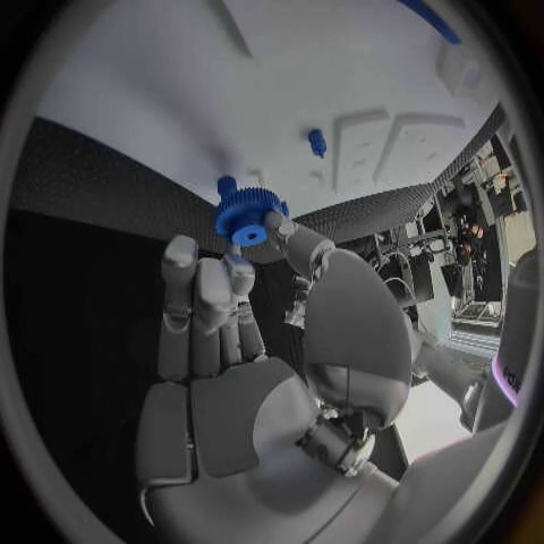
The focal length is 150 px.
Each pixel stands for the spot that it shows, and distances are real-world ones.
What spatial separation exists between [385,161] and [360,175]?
0.04 metres

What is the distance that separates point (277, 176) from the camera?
0.16m

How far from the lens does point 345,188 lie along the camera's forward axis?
201 mm

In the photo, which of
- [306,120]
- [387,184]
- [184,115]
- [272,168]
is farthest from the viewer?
[387,184]

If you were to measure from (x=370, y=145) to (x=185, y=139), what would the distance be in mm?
172

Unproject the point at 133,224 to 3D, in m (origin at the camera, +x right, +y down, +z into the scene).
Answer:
(-0.203, -0.056, 0.175)

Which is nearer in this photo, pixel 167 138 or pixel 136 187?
pixel 167 138

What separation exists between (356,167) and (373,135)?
48 mm

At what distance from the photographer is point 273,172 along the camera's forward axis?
15.7 cm

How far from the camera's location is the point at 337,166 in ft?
0.49

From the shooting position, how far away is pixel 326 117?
0.10 m

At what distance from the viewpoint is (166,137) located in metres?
0.09

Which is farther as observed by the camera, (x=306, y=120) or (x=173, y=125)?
(x=306, y=120)

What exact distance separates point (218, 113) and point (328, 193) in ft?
0.60

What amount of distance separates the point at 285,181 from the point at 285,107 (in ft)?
0.29

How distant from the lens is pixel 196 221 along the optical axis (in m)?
0.23

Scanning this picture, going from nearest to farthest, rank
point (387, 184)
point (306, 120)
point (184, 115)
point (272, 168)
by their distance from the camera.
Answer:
point (184, 115), point (306, 120), point (272, 168), point (387, 184)

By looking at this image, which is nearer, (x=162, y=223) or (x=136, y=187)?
(x=136, y=187)

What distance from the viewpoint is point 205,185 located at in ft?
0.50

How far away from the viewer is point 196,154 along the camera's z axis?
11.1 cm

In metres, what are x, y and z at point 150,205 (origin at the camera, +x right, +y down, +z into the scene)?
(-0.149, -0.066, 0.154)

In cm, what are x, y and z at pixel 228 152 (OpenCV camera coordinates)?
(-3.5, -8.5, 11.9)
